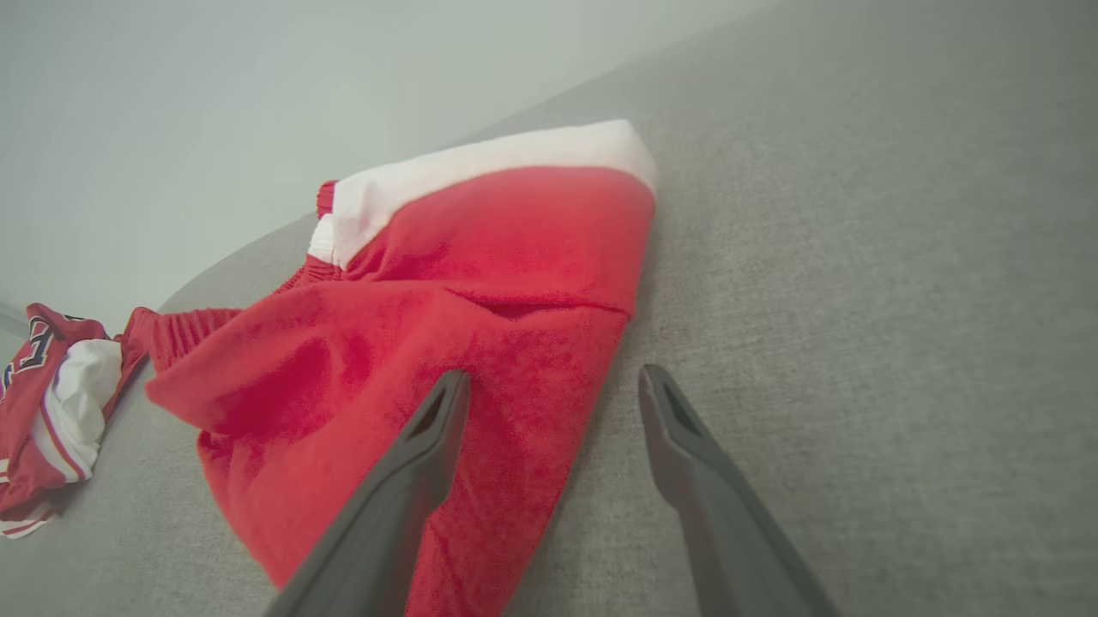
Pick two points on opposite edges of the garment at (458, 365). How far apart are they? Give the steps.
True span ≈ 15.5 cm
Edge pixels: (235, 532), (651, 223)
Span in the image = √((651 − 235)² + (532 − 223)²) = 518 px
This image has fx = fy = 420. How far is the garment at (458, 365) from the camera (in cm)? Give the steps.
Distance = focal length × true span / span in the image = 420 × 15.5 / 518 = 12.6 cm
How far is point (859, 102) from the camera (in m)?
0.149
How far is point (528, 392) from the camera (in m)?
0.108
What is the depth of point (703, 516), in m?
0.067
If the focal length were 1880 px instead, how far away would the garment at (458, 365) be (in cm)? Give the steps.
Distance = focal length × true span / span in the image = 1880 × 15.5 / 518 = 56.3 cm
